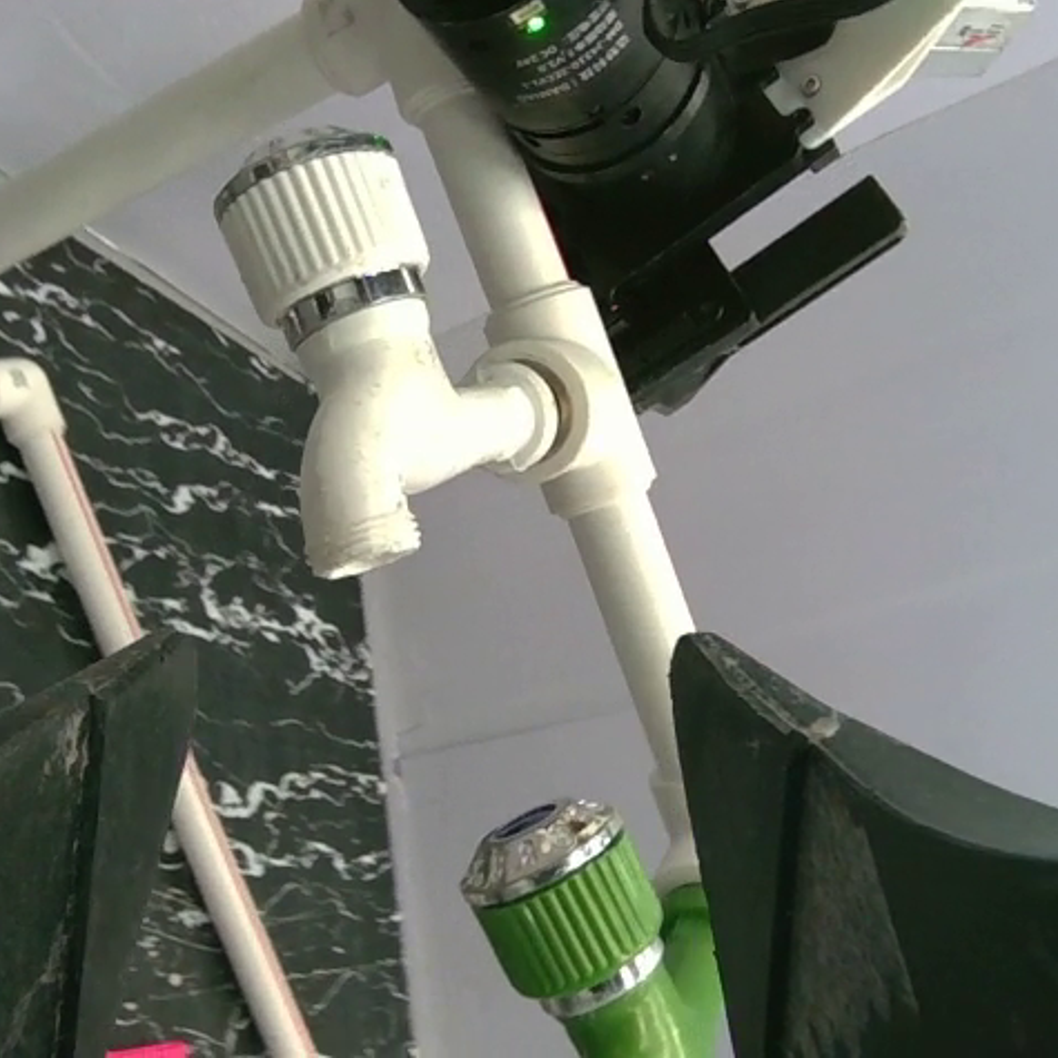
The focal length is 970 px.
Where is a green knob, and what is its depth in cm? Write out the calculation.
Position in the image: (560, 896)
Endpoints: (521, 815), (607, 983)
Size in the image = √((607 - 521)² + (983 - 815)²) = 189 px
Real size ≈ 3.8 cm
Distance = focal length × real size / size in the image = 970 × 3.8 / 189 = 19.5 cm
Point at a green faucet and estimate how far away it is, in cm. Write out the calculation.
Position in the image: (606, 947)
Endpoints: (540, 1002), (653, 888)
Size in the image = √((653 - 540)² + (1002 - 888)²) = 161 px
Real size ≈ 3.3 cm
Distance = focal length × real size / size in the image = 970 × 3.3 / 161 = 19.9 cm
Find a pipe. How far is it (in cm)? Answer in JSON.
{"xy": [212, 110], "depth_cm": 29.6}
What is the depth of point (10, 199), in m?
0.325
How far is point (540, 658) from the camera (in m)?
0.827
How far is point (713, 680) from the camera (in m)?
0.122
